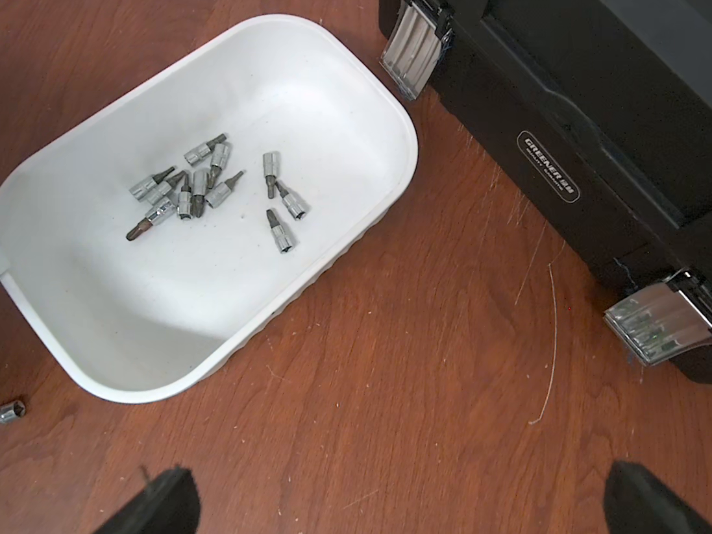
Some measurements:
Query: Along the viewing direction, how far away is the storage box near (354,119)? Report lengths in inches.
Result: ~13.6 inches
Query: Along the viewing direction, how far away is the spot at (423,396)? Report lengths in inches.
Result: ~12.2 inches
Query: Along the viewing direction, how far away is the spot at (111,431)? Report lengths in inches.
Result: ~11.9 inches
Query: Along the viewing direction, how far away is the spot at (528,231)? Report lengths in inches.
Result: ~13.4 inches
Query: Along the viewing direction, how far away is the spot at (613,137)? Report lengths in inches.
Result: ~9.2 inches
